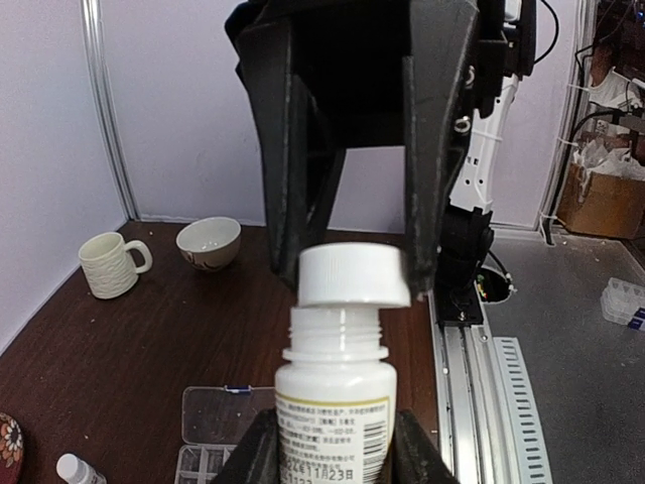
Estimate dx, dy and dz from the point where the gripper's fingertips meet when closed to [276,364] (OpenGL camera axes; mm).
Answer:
(-72, -91, -323)

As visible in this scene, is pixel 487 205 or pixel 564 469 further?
pixel 487 205

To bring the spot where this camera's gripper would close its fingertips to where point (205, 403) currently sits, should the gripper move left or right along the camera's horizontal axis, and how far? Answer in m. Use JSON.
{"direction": "left", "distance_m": 0.154}

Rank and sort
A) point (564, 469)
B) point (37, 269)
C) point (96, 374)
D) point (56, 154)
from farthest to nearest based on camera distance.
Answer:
point (56, 154)
point (37, 269)
point (96, 374)
point (564, 469)

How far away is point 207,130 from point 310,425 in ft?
2.385

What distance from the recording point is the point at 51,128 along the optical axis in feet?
1.690

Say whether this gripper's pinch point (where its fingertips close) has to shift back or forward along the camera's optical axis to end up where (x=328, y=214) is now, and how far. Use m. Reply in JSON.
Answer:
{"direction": "forward", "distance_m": 0.024}

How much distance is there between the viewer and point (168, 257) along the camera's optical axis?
622 mm

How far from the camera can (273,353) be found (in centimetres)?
43.2

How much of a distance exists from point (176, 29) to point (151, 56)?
89mm

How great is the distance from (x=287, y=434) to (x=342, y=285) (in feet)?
0.133

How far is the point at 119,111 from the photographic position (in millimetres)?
670

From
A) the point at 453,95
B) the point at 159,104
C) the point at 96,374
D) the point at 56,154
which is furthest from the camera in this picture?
the point at 159,104

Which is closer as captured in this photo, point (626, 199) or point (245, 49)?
point (245, 49)

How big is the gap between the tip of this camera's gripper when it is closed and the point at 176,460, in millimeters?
320

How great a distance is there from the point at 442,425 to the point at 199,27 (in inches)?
31.04

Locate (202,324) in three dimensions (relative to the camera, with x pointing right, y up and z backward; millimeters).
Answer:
(-194, -107, -476)

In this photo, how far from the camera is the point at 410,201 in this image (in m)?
0.073

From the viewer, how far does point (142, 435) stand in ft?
1.047

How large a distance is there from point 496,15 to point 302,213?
9.5cm

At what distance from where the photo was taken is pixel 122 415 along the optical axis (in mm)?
337

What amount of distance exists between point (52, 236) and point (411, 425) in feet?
2.539

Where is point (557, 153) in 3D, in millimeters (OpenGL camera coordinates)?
(463, 202, -569)

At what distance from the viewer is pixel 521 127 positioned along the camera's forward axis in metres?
0.567

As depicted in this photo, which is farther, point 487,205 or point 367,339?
point 487,205

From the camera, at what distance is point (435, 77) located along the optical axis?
73 mm

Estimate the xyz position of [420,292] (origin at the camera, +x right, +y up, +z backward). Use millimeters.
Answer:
(21, -9, -77)
